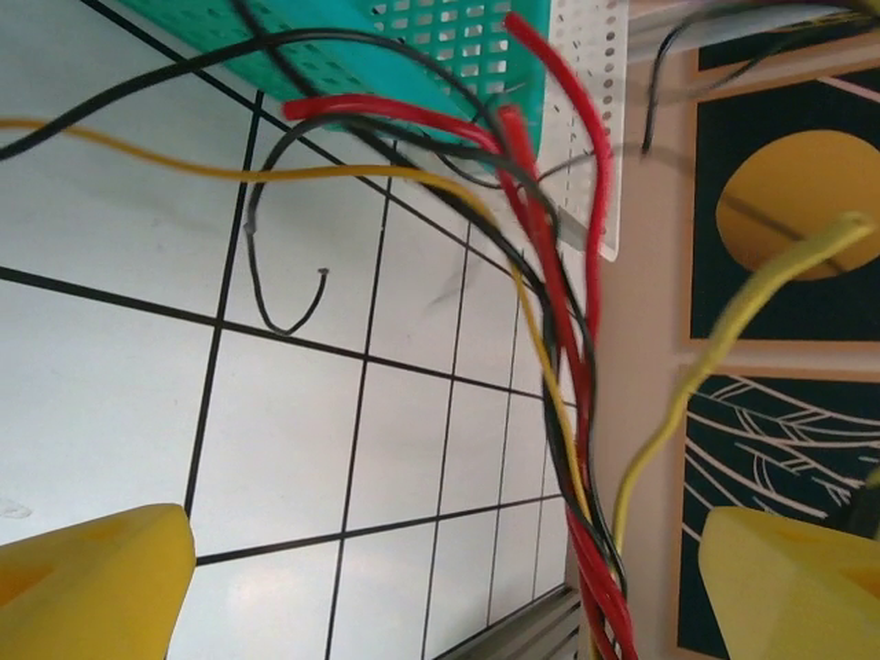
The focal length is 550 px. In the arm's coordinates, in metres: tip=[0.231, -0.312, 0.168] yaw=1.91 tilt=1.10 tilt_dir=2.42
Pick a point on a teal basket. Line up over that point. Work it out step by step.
Teal basket: at (459, 33)
Going straight down, the gripper lands at: (24, 436)
Offset right in the image ≈ 0.158 m
Offset up in the image ≈ 0.182 m
Image right, in the arm's axes = (cos(yaw), sin(yaw)) = (cos(1.91), sin(1.91)) = (-0.333, 0.943)
Image up, in the arm's axes = (-sin(yaw), cos(yaw)) = (-0.943, -0.333)
Move = offset right * image right + offset up * image up = 0.158 * (-0.333, 0.943) + 0.182 * (-0.943, -0.333) = (-0.224, 0.088) m
Goal = tip + move = (0.231, -0.312) + (-0.224, 0.088) = (0.007, -0.224) m
Distance to move = sqrt((-0.224)^2 + 0.088^2) = 0.241 m
Already lined up (within 0.02 m)? 0.241 >= 0.02, so no
